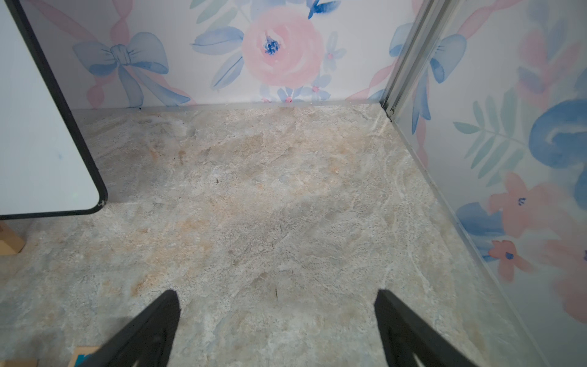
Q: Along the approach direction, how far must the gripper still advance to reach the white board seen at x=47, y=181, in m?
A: 0.104
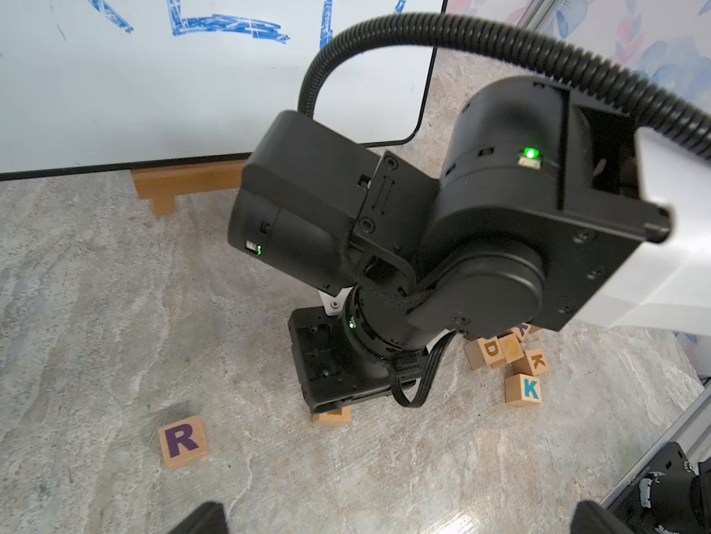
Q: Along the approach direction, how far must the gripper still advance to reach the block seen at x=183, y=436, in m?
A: 0.144
